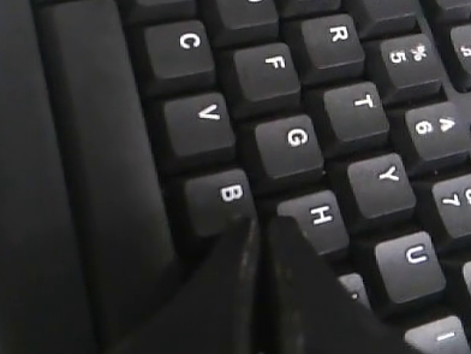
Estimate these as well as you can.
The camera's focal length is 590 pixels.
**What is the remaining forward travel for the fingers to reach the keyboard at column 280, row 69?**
It's 0.039 metres.

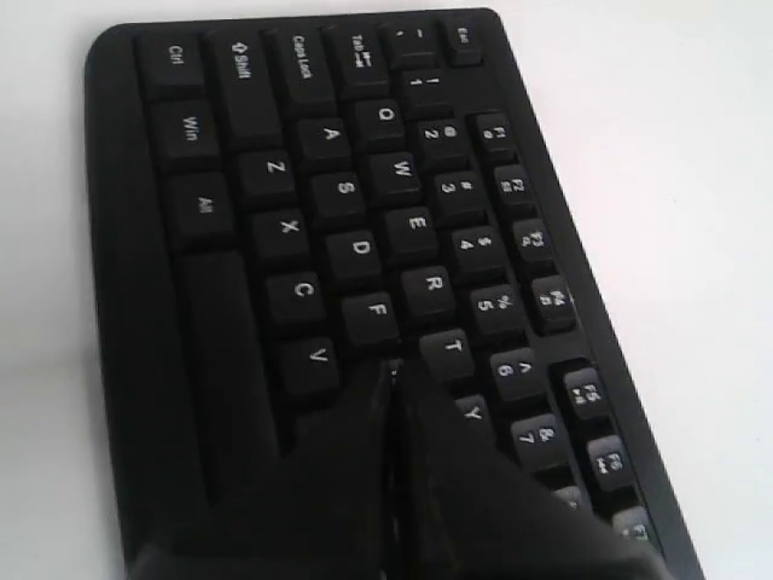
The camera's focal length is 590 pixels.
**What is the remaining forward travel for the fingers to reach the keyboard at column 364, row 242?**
It's 0.064 metres.

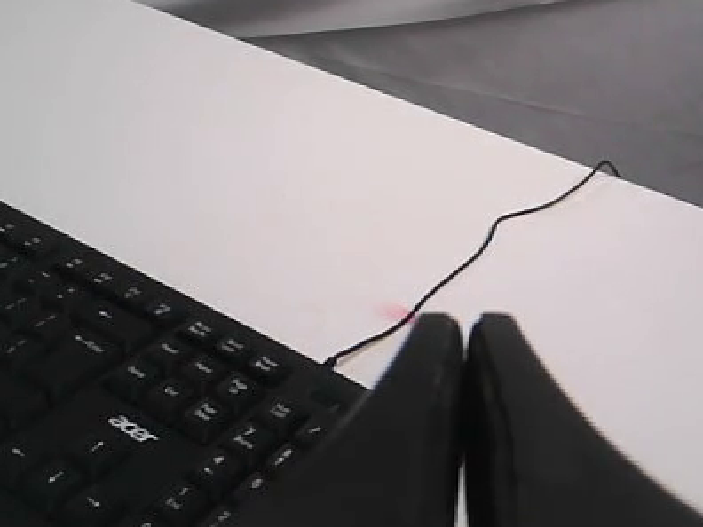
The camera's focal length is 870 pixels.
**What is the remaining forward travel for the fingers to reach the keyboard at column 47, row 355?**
It's 0.226 metres.

